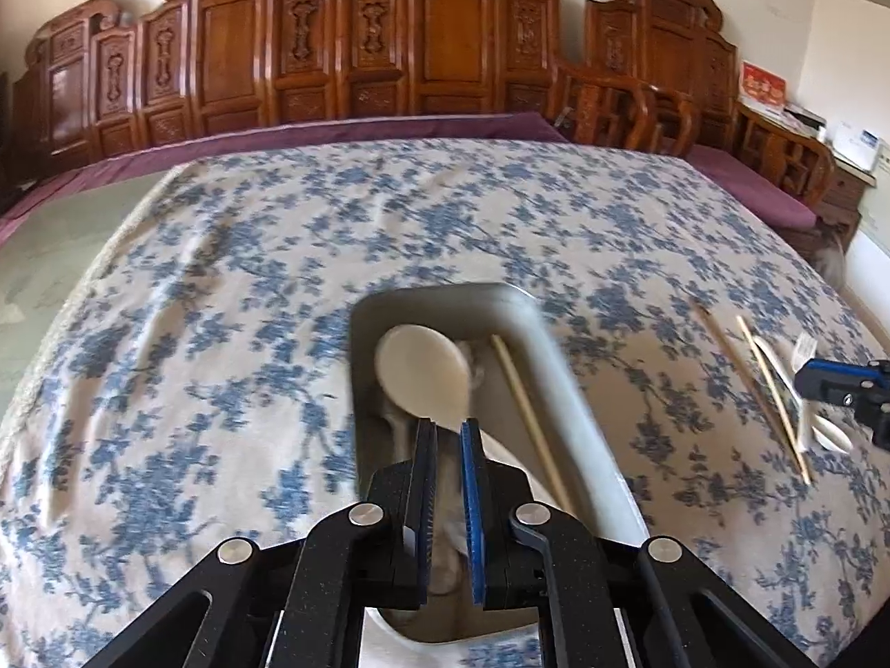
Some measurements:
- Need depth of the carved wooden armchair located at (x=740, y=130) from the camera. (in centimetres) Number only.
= 125.0
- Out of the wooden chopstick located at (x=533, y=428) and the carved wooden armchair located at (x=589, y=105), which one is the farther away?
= carved wooden armchair
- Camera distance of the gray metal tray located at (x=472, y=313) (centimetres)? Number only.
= 29.4
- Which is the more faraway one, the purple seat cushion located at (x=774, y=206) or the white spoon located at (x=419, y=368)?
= purple seat cushion
